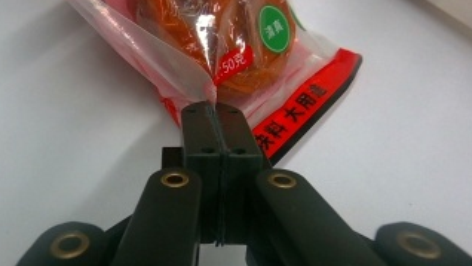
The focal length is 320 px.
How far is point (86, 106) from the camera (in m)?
0.12
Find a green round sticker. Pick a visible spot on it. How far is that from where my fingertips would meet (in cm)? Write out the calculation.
Where the fingertips would meet: pixel (202, 129), depth ≈ 10.8 cm
Green round sticker: pixel (272, 20), depth ≈ 10.6 cm
Ahead = object depth - fingertip depth = 10.6 - 10.8 = -0.2 cm
Right of the fingertips ≈ 2.3 cm
Down from the fingertips ≈ -3.6 cm
Total distance = √(ahead² + right² + down²) = √((-0.2)² + 2.3² + (-3.6)²) = 4.3 cm
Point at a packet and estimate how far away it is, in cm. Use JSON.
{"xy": [196, 20], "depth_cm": 9.7}
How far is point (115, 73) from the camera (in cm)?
12.4
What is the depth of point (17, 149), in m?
0.10
